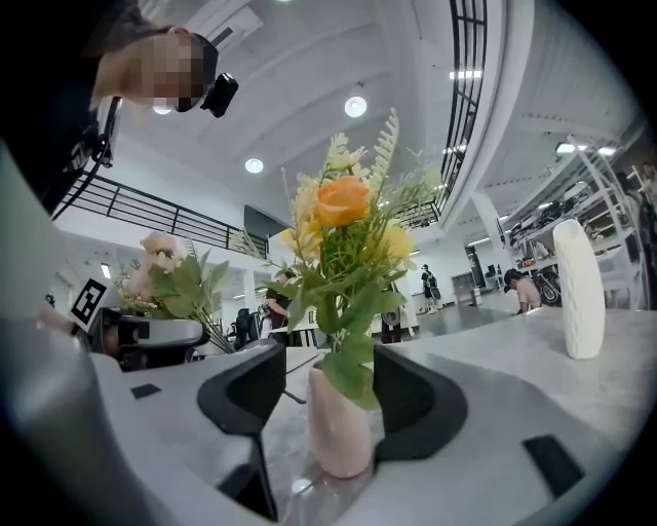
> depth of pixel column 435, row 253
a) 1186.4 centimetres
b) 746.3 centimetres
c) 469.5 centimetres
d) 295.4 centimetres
c
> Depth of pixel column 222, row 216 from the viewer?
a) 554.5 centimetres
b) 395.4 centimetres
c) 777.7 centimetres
b
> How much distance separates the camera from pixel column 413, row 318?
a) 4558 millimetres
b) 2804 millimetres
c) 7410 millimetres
b
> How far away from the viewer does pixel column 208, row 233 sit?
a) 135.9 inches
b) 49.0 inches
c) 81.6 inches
a
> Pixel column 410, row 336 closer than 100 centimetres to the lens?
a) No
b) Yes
a
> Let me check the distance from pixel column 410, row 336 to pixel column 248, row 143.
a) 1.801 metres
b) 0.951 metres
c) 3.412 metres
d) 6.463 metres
d
